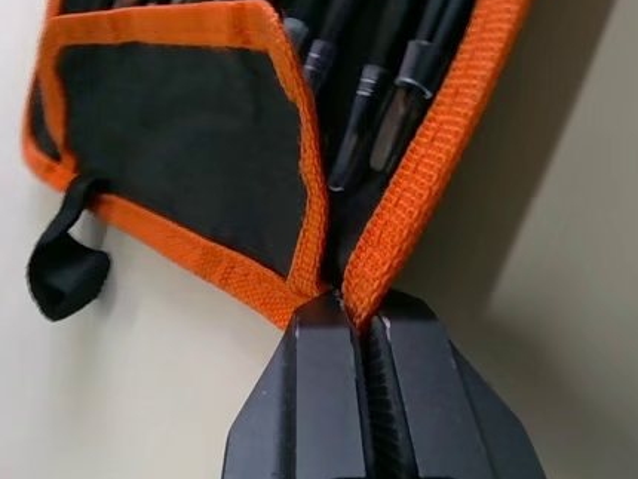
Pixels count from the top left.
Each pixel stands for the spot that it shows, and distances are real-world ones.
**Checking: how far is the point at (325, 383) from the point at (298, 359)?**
0.5 centimeters

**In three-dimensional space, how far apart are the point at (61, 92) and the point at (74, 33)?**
2.3 centimeters

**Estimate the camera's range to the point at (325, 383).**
6.7 centimeters

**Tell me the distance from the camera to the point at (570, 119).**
9.5 centimeters

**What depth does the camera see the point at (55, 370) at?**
19.9 centimeters

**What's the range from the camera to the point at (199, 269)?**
13.6 centimeters

